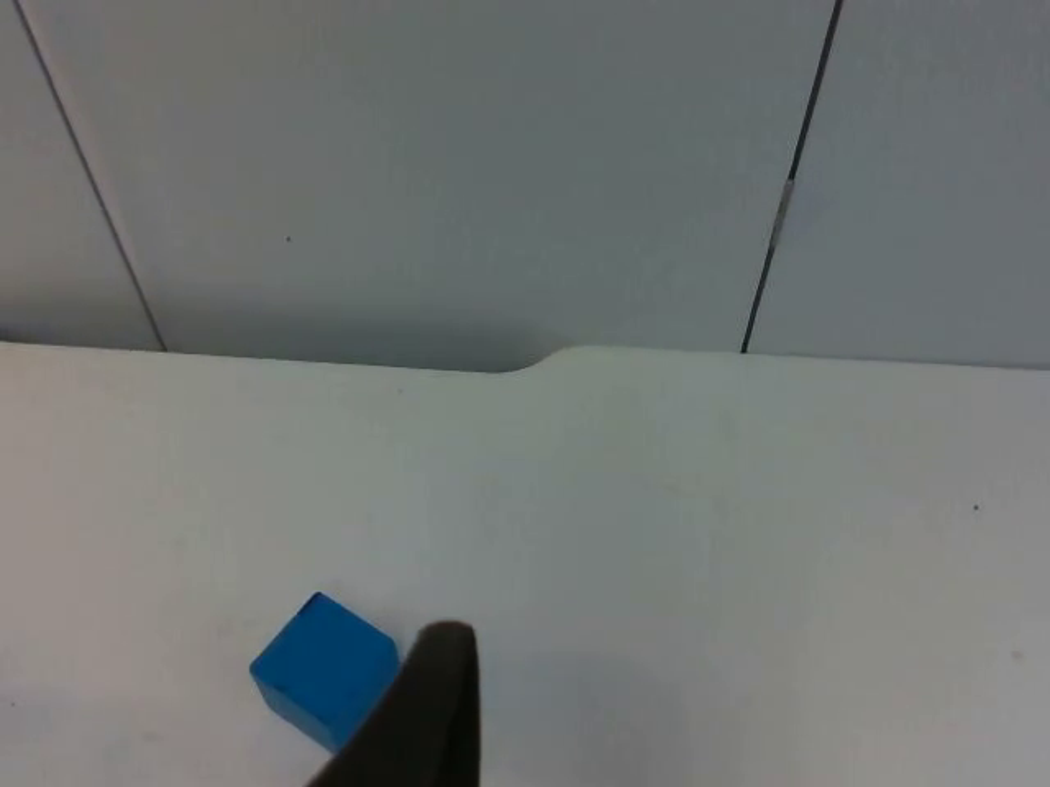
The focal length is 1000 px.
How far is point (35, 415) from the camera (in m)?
0.644
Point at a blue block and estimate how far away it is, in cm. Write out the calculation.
Location: (325, 671)
Edge pixels: (287, 721), (359, 619)
Span in pixels = sqrt((359 - 287)^2 + (721 - 619)^2) = 125 px
Actual span: about 6.1 cm
Depth = focal length * actual span / span in pixels = 1000 * 6.1 / 125 = 48.8 cm
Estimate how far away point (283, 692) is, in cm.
46.7
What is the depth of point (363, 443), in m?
0.629
